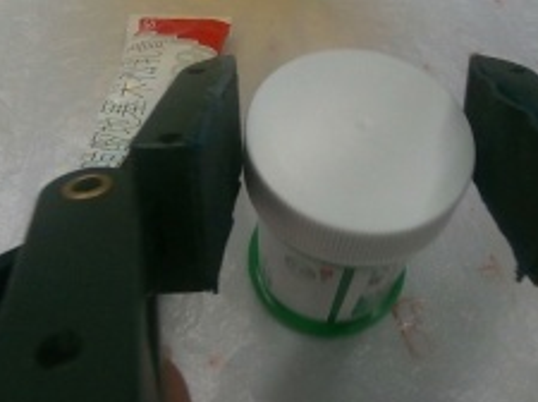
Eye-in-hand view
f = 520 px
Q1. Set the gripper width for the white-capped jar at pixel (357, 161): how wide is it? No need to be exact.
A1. 3 centimetres

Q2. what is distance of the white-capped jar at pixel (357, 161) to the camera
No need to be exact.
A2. 8 centimetres

